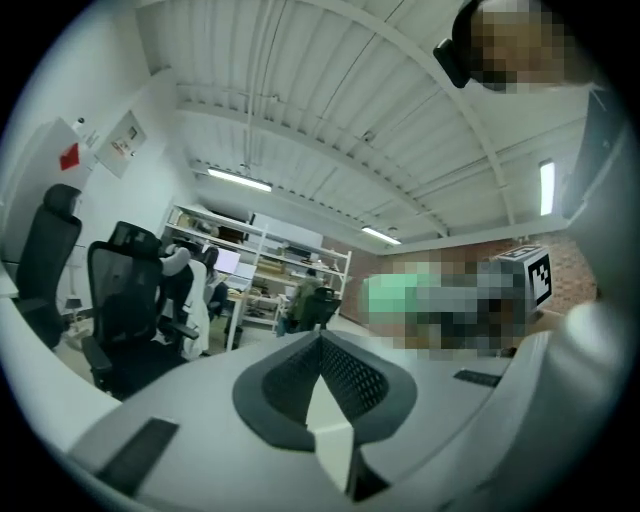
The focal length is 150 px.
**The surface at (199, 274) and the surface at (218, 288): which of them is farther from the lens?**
surface at (218, 288)

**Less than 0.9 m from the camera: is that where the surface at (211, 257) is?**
Nope.

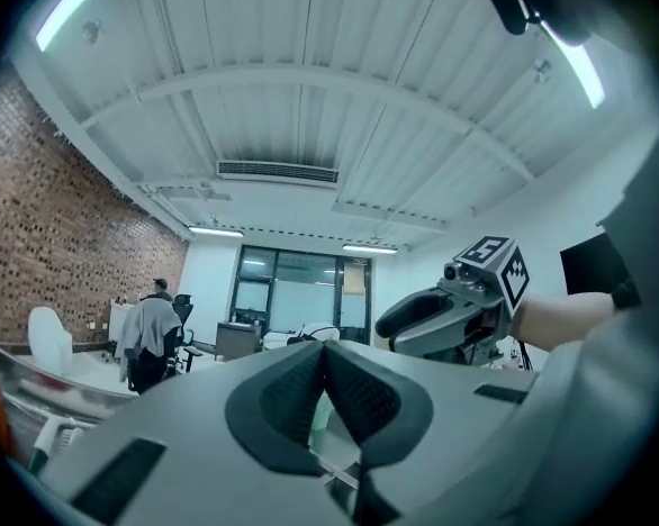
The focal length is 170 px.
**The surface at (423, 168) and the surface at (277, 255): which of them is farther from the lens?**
surface at (277, 255)

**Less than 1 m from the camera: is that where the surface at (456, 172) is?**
Nope.

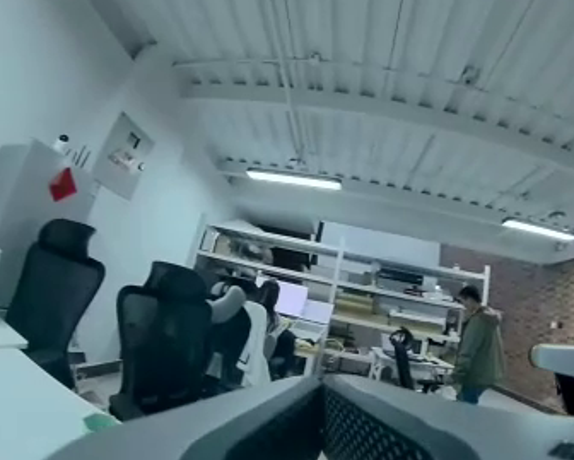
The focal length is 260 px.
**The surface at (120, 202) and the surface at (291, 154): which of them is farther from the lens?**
surface at (291, 154)

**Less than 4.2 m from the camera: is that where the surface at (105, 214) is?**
Yep.

